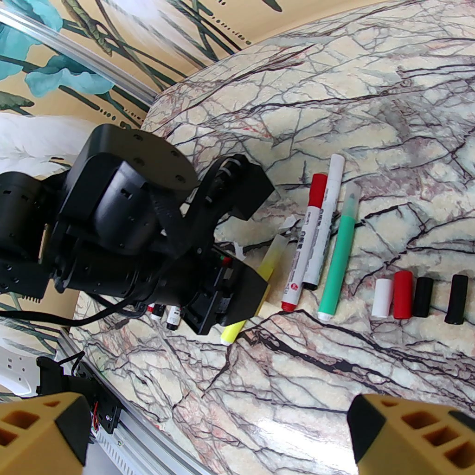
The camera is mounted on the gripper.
Prompt: Suppose the lens faces north horizontally: is the green pen at (328, 304) more to the west or east of the image centre?
[A] west
[B] east
Response: B

Prompt: A vertical line starts at the photo's centre and slides sideways. To cross the red cap at (320, 178) before reaching a side edge, which way should it slide, right or left?
[A] right
[B] left
Response: A

Prompt: Suppose the lens faces north horizontally: is the green pen at (328, 304) more to the east or west of the image centre?
[A] west
[B] east
Response: B

Prompt: Which half of the photo would you search to find the red cap at (320, 178), left or right?
[A] right
[B] left
Response: A

